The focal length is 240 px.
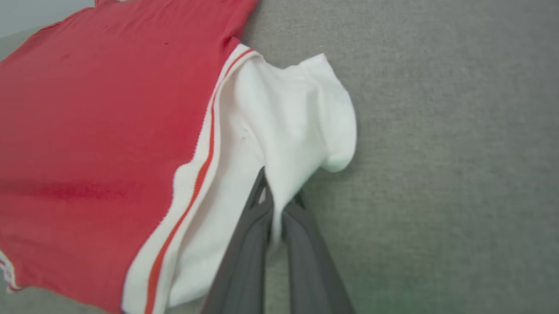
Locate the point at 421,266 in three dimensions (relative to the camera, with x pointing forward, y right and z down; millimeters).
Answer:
(100, 60, 46)

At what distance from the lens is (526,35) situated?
152 millimetres

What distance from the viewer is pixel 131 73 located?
0.20m

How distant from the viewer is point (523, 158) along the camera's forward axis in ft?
0.37

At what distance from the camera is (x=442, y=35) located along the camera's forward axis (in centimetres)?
16.1

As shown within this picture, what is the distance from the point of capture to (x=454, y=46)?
0.507 ft

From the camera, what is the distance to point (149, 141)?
0.16m

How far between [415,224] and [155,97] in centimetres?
18.9

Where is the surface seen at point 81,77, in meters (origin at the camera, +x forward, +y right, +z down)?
(0.213, -0.184, -0.074)

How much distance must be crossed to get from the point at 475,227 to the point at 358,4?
180mm

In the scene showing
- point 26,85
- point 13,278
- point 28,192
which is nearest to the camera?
point 13,278

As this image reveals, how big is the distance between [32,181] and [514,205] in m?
0.28

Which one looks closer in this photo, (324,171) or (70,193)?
(324,171)

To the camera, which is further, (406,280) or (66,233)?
(66,233)

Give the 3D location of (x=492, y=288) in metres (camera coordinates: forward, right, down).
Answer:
(0.093, 0.086, 0.053)

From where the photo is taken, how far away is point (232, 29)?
19.6cm

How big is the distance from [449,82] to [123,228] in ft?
0.68

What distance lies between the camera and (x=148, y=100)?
18.1 cm

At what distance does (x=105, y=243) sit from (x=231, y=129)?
0.10 m

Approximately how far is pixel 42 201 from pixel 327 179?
0.612ft

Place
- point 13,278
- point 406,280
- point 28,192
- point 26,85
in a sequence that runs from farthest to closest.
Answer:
point 26,85, point 28,192, point 13,278, point 406,280

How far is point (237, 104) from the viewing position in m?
0.14

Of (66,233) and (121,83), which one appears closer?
(66,233)
